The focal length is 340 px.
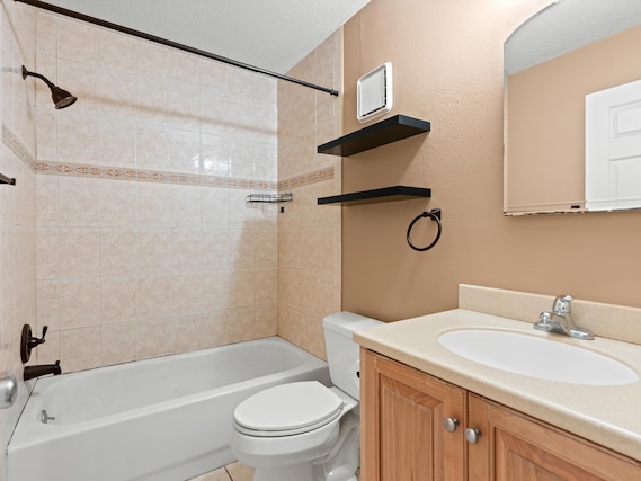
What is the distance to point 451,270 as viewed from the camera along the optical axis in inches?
54.6

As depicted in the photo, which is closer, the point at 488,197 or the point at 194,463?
the point at 488,197

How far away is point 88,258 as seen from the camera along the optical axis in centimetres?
202

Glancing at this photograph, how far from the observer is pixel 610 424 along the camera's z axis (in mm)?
515

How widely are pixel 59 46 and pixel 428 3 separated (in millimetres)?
2011

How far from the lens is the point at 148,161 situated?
2196 millimetres

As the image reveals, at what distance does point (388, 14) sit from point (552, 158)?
1.11 metres

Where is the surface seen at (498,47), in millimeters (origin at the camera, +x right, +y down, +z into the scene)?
(641, -694, 1225)

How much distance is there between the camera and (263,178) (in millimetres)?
2635

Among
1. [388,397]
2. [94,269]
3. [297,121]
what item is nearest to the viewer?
[388,397]

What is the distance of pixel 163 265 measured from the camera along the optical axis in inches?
88.8

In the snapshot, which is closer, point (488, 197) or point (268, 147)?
point (488, 197)

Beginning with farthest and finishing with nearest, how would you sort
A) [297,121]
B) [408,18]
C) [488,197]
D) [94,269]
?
[297,121]
[94,269]
[408,18]
[488,197]

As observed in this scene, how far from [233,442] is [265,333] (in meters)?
1.33

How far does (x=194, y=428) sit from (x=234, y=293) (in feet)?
3.36

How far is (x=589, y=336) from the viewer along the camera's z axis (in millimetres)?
933

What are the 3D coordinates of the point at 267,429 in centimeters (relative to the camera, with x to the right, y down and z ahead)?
(-20, 72, 128)

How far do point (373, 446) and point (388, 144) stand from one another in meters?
1.30

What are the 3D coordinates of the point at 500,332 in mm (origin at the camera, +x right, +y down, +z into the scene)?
(557, 286, 1050)

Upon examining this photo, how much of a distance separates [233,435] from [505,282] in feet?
3.88

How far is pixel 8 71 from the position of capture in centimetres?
135

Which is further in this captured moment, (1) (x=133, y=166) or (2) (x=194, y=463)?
(1) (x=133, y=166)

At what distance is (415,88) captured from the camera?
60.5 inches
